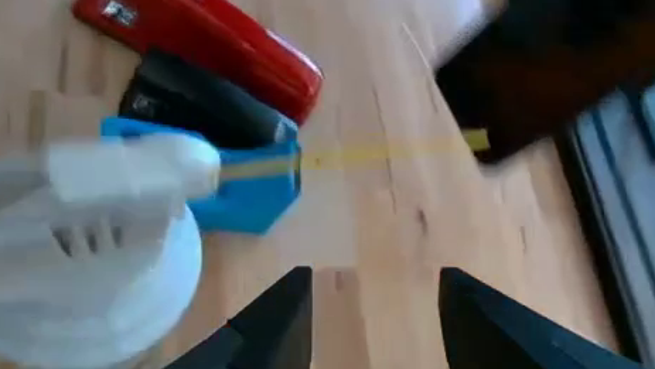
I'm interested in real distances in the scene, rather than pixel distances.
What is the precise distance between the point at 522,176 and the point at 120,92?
0.393 metres

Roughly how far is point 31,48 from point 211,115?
0.448 feet

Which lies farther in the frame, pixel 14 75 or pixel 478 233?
pixel 478 233

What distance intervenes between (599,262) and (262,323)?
1.627ft

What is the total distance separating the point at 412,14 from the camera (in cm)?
51.6

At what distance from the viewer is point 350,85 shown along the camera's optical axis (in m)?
0.432

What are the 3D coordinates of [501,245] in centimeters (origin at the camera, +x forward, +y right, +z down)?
(42.6, 16.7, 5.9)

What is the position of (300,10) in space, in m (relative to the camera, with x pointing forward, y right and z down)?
(0.445, -0.025, -0.166)

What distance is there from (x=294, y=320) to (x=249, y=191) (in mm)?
224

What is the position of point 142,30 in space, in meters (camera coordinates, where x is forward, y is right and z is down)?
(0.329, -0.130, -0.108)

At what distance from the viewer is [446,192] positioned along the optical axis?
0.426 metres

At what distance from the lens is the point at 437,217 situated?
41.0 centimetres

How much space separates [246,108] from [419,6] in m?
0.302

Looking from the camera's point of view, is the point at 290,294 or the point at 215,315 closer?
the point at 290,294

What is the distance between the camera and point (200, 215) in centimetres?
28.5

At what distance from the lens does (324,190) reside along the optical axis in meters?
0.373

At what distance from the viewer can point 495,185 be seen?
458mm

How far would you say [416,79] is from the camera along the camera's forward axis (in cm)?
47.4

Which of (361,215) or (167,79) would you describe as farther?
(361,215)

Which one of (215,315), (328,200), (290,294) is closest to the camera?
(290,294)

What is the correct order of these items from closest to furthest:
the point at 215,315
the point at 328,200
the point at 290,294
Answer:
1. the point at 290,294
2. the point at 215,315
3. the point at 328,200

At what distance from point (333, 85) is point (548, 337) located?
1.234 feet

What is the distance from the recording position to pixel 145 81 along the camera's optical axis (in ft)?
0.986
